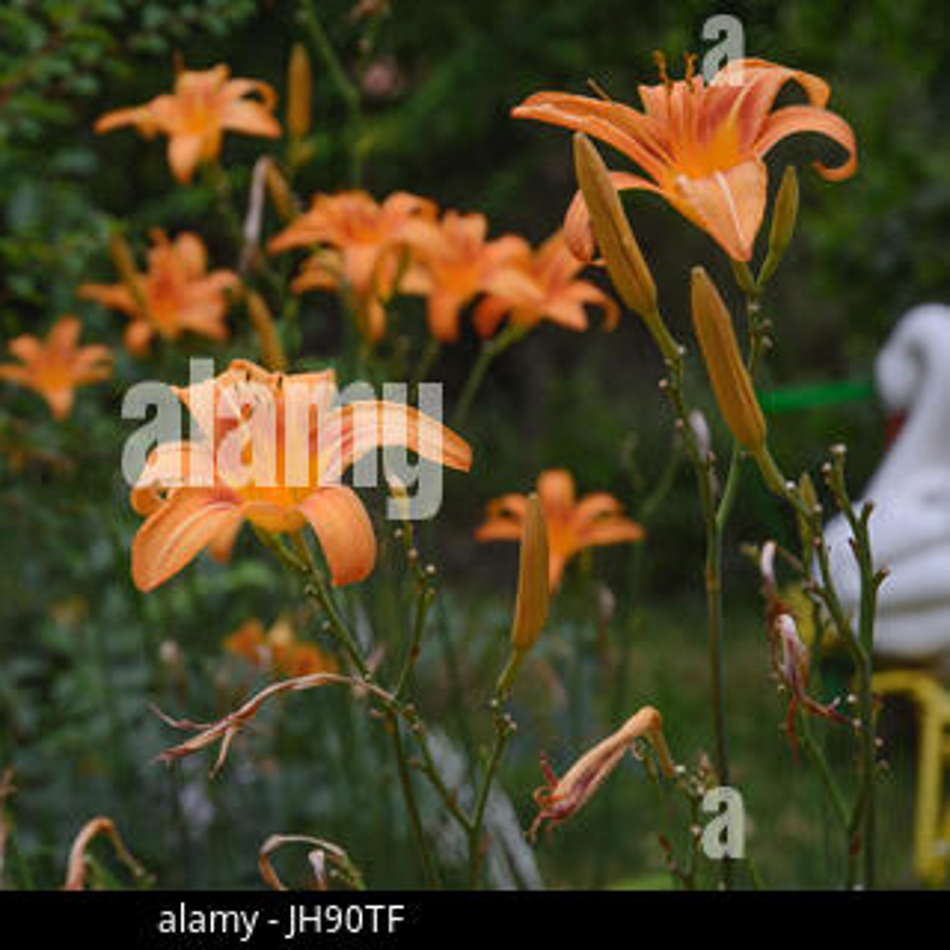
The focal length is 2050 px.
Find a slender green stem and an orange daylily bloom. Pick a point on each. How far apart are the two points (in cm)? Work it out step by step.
Slender green stem: pixel (708, 541), depth ≈ 77.8 cm
Orange daylily bloom: pixel (702, 143), depth ≈ 71.4 cm
Gap across the image ≈ 14.2 cm
Depth gap = 77.8 − 71.4 = 6.4 cm
Total distance = √(gap across the image² + depth gap²) = √(14.2² + 6.4²) = 15.6 cm
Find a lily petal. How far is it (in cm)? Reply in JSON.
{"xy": [179, 532], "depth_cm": 68.9}
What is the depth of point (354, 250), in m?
0.985
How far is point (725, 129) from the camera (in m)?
0.716
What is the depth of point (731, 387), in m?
0.678
